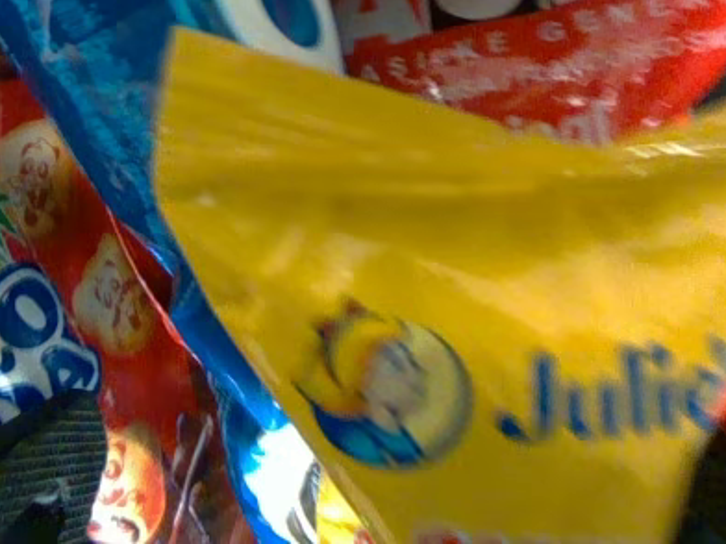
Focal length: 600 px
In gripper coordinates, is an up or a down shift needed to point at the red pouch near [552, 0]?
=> To aim directly at the red pouch near [552, 0], the end effector must shift, in its own frame, up.
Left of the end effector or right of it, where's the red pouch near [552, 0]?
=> Relative to the gripper, the red pouch near [552, 0] is on the right.
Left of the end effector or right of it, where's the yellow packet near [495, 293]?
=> Relative to the gripper, the yellow packet near [495, 293] is on the right.
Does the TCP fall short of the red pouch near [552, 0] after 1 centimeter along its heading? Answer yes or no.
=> yes
